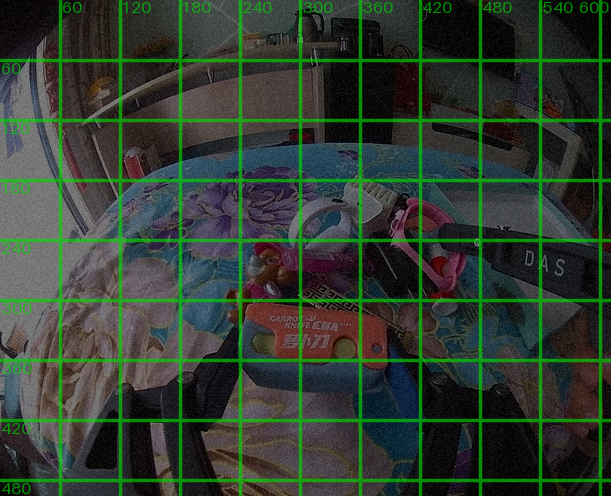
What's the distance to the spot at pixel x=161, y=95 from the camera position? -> About 1.085 metres from the camera.
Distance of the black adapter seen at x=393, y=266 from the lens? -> Looks like 0.174 metres.
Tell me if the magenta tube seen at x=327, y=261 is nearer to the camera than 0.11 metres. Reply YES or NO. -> NO
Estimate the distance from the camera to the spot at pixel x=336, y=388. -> Approximately 0.096 metres.
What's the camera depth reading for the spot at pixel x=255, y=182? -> 0.325 metres or so.
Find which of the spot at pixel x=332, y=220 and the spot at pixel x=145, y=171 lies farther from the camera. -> It's the spot at pixel x=145, y=171.
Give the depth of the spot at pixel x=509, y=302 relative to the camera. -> Depth: 0.155 metres.
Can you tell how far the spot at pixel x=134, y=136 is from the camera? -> 1.017 metres or so.
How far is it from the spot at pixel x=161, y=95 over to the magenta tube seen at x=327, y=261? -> Just about 1.895 metres.
